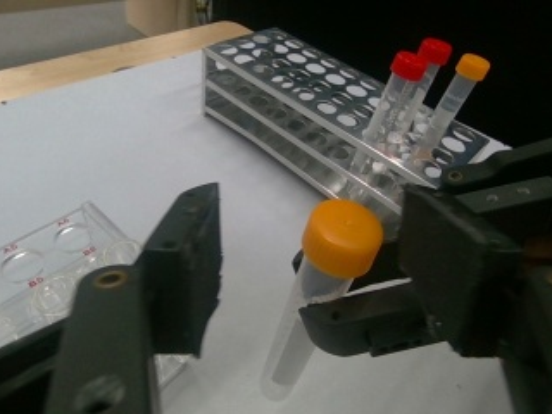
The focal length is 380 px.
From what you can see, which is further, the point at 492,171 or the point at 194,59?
the point at 194,59

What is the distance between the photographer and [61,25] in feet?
6.555

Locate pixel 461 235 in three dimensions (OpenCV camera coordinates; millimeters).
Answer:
(36, 6, 74)

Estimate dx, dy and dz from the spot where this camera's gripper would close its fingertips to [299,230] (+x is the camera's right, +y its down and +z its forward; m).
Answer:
(0.010, 0.017, 0.191)

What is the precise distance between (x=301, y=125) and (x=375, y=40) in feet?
2.797

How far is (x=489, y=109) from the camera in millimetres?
899

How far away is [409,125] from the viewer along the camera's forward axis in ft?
0.979

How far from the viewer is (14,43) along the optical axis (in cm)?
177.9

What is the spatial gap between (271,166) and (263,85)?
0.244 feet

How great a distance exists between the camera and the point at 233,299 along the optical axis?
250 mm

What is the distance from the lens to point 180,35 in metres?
0.569

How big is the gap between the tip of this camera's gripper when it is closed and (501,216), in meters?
0.074

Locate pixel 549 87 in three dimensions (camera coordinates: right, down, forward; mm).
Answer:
(580, -255, 794)

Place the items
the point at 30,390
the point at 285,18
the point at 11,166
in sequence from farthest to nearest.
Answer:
the point at 285,18 > the point at 11,166 > the point at 30,390

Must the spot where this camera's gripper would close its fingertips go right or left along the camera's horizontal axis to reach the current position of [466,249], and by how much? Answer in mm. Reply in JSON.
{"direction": "right", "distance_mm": 28}

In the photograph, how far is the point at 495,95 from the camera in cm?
87.8

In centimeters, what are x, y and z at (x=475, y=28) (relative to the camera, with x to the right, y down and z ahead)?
(45.5, -40.8, 85.5)

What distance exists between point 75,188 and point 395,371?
0.882ft

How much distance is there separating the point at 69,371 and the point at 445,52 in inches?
11.35

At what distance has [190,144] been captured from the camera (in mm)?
357

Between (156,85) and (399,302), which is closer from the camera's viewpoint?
(399,302)

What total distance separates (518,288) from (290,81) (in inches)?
11.21

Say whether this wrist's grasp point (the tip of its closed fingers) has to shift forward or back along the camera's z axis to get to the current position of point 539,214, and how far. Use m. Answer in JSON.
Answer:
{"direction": "forward", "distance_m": 0.020}

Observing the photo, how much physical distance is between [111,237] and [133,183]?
135mm

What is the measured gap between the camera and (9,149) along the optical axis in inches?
12.28

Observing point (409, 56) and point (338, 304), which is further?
point (409, 56)

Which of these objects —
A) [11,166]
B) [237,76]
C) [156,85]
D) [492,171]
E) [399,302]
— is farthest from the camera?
[156,85]
